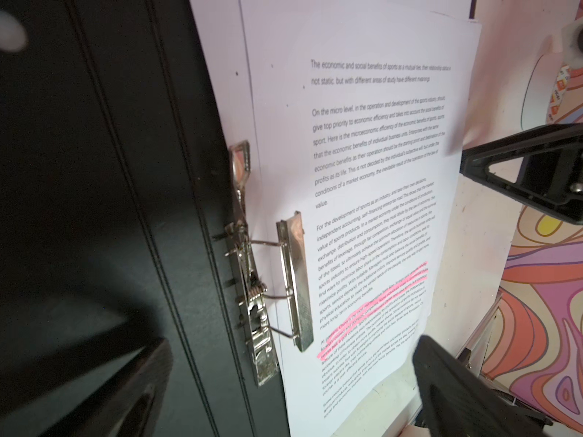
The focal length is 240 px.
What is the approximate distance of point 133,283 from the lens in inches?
3.57

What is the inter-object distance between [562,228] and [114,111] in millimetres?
741

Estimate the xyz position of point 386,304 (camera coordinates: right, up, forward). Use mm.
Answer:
(89, -75, 230)

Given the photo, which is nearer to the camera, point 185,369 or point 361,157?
point 185,369

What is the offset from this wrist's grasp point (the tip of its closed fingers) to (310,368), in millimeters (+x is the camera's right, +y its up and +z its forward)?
(16, -51, 82)

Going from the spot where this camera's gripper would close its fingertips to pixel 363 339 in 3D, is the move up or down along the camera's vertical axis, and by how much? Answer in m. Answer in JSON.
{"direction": "down", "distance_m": 0.049}

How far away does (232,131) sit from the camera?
0.323ft

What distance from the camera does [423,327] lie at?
1.016 feet

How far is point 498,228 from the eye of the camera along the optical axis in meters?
0.42

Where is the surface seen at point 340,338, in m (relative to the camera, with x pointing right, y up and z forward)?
(0.038, -0.087, 0.191)

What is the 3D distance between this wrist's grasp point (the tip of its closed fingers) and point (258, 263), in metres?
0.04

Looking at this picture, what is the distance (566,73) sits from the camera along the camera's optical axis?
341mm

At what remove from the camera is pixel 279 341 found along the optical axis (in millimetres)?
149

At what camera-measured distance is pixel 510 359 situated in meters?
0.66

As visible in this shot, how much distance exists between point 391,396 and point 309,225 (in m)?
0.28

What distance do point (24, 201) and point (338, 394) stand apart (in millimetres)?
237

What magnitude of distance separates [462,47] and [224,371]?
0.27 metres

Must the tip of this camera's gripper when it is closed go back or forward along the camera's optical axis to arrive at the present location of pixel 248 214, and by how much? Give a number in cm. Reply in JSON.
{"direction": "forward", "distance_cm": 1.9}

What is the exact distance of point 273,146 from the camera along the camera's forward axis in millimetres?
112

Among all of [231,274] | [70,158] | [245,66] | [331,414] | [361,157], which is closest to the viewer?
[70,158]

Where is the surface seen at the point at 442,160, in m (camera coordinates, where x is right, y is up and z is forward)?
(0.136, 0.049, 0.221)

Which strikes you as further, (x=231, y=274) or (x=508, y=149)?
(x=508, y=149)

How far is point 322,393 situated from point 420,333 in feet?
0.58

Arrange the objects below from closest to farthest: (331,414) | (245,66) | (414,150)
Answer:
(245,66), (414,150), (331,414)

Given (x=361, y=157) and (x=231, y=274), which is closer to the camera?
(x=231, y=274)

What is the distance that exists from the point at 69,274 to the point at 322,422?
0.22 metres

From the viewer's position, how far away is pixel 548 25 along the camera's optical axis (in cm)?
31.0
